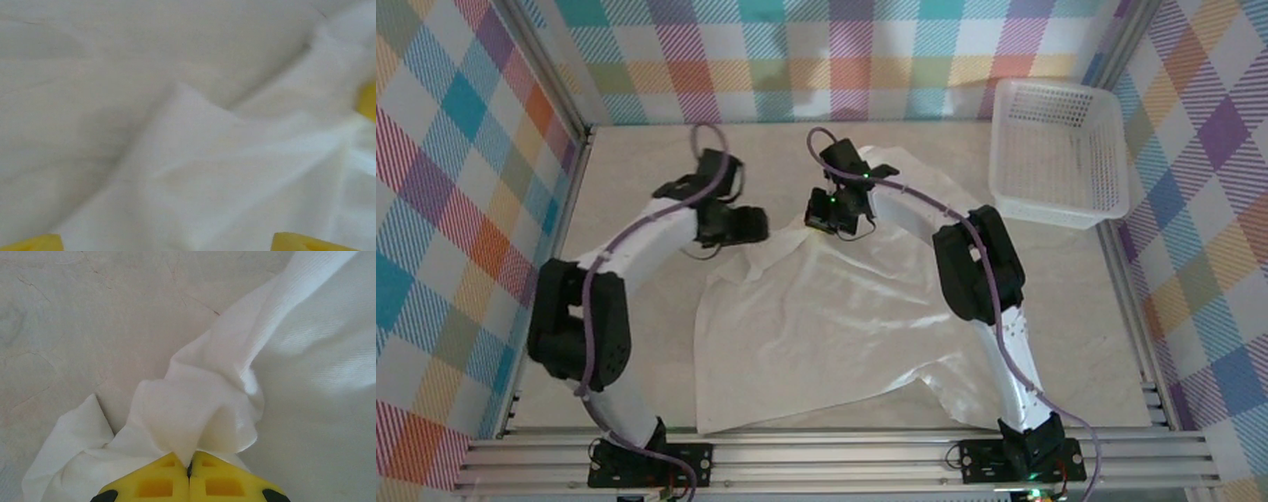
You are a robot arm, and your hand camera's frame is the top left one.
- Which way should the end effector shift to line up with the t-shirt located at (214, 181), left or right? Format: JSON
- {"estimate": "right"}
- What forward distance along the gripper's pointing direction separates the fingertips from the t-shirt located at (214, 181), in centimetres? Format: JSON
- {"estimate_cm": 8.8}
